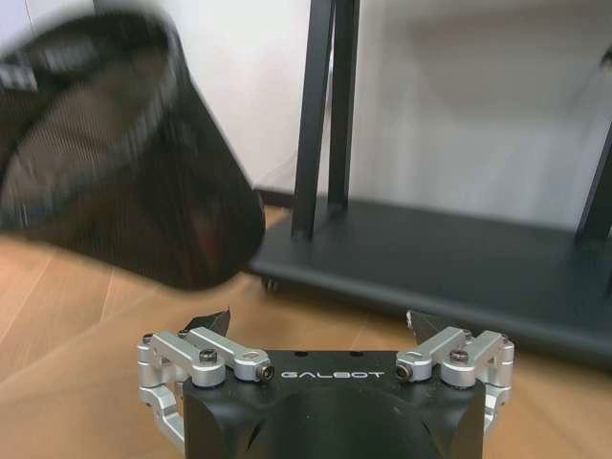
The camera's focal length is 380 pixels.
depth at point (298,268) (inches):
21.7
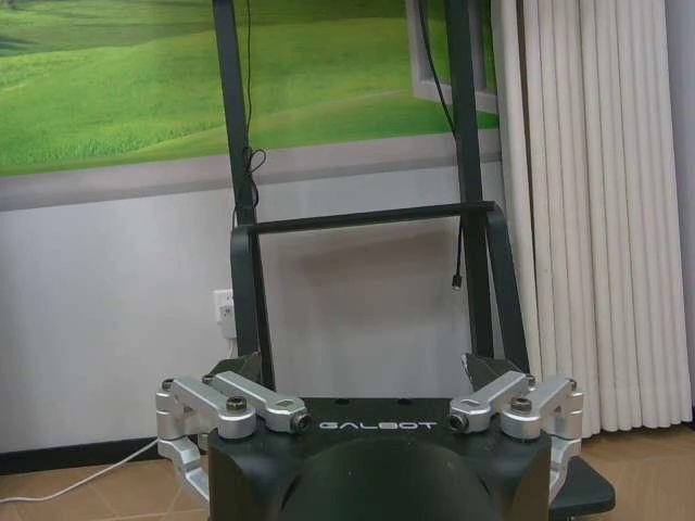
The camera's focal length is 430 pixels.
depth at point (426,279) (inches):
43.1
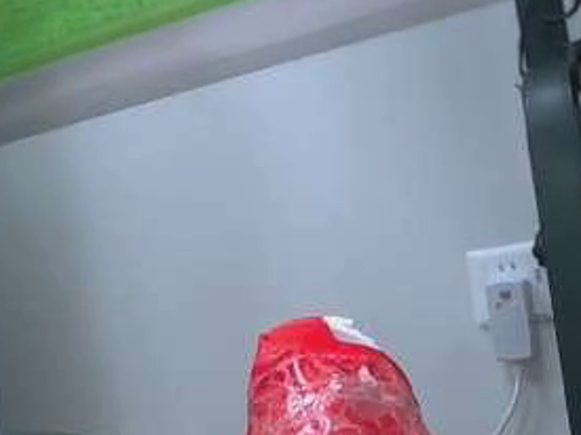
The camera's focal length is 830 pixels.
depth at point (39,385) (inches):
45.2
